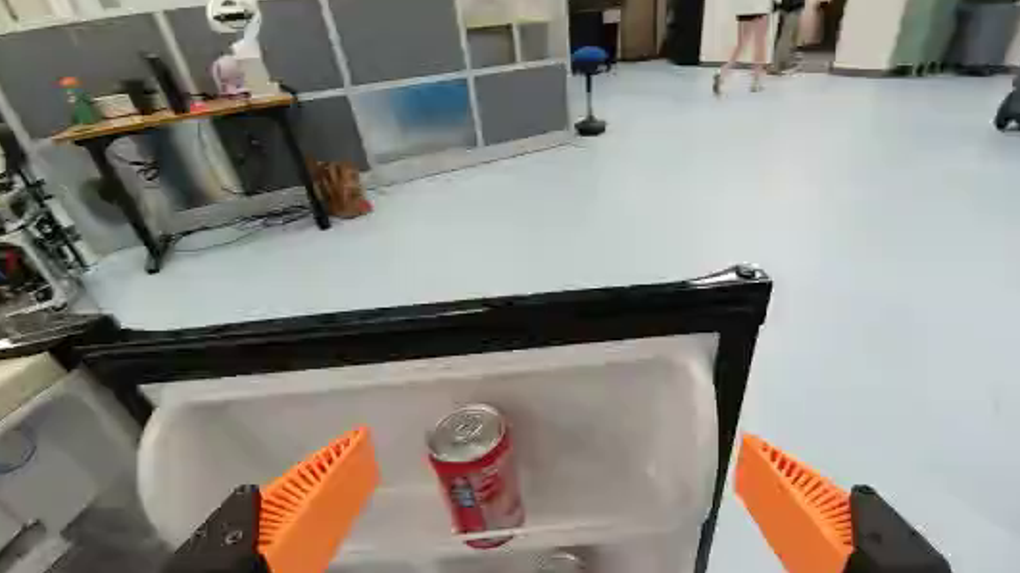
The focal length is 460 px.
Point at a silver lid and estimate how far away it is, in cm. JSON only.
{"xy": [469, 433], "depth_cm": 31.2}
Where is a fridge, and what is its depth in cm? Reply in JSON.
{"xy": [110, 452], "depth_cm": 35.7}
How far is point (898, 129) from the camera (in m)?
3.574
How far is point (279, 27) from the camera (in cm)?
265.6
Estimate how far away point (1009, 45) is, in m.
4.754
